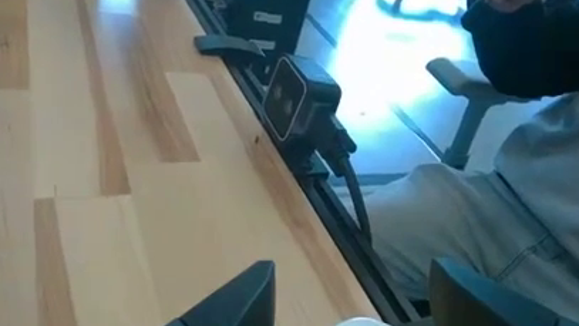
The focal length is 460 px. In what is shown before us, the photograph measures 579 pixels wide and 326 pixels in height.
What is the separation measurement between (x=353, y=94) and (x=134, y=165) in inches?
89.40

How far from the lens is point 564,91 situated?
0.636m

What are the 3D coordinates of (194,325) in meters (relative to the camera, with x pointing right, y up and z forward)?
(-0.015, -0.025, 0.071)

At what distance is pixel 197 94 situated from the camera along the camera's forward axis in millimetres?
339

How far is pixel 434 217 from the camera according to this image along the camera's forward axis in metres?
0.636

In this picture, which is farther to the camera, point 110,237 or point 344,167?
point 344,167

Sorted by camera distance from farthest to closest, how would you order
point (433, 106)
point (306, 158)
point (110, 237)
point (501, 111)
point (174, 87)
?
point (433, 106)
point (501, 111)
point (174, 87)
point (306, 158)
point (110, 237)

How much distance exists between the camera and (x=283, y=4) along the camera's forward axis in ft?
2.290

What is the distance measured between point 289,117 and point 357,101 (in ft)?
7.115

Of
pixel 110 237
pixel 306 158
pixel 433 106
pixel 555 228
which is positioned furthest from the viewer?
pixel 433 106

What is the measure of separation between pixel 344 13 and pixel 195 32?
336.8 centimetres

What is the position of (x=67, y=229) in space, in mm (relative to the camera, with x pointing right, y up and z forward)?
(-99, -30, 210)

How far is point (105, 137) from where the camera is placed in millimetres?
271

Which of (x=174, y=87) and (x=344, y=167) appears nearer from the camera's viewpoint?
(x=344, y=167)

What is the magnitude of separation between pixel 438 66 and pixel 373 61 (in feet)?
7.427

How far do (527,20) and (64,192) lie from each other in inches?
22.17

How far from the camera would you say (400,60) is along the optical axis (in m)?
3.119

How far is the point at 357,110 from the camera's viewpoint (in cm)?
231.8

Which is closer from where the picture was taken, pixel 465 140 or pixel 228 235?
pixel 228 235

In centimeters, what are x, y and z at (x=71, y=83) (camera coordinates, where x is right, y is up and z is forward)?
(-13.9, 5.1, 30.7)

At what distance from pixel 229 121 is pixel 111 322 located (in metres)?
0.171

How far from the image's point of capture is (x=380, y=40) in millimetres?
3337

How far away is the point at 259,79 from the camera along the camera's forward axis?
0.401 meters
